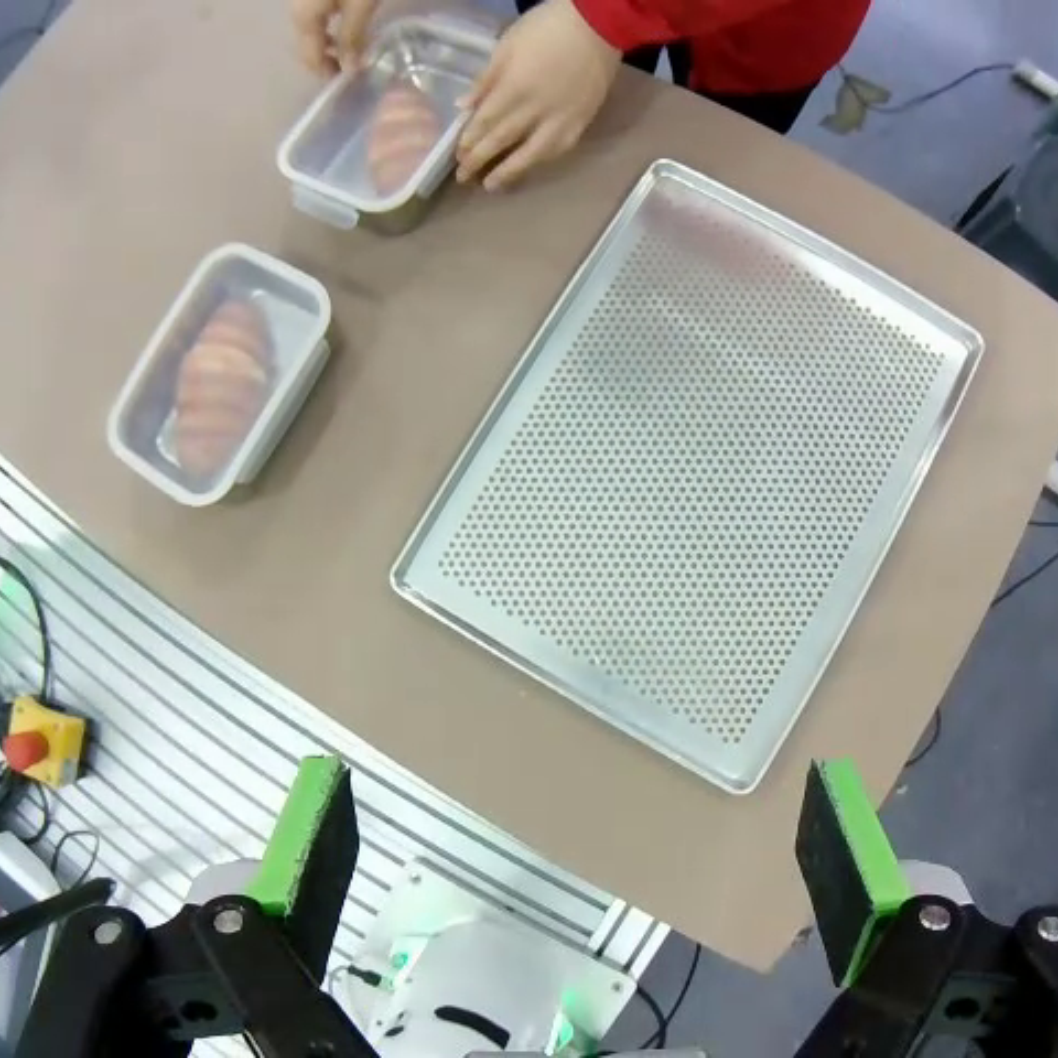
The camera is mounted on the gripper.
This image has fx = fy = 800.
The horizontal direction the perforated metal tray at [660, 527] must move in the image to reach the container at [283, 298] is left.
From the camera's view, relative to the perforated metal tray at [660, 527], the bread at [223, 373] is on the left.
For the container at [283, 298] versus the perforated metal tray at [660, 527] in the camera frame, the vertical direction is up.
